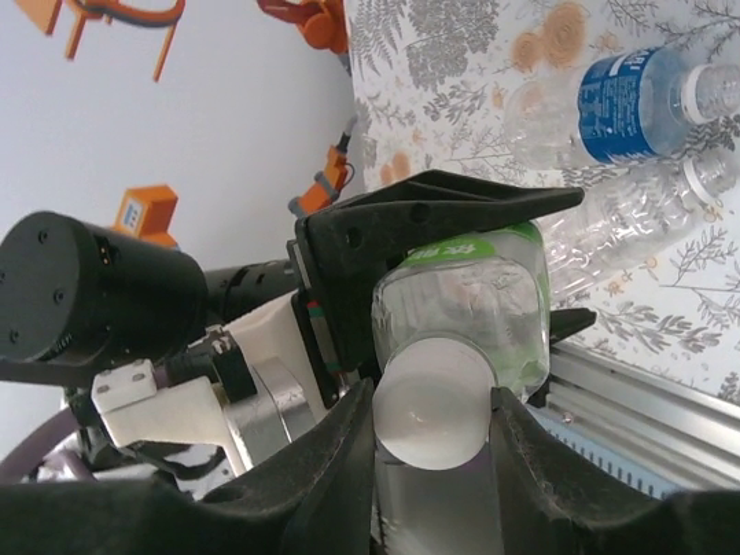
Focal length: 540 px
the blue-label bottle near (639, 103) horizontal side vs hand = right
tool tip to the white bottle cap near (429, 405) = 11 mm
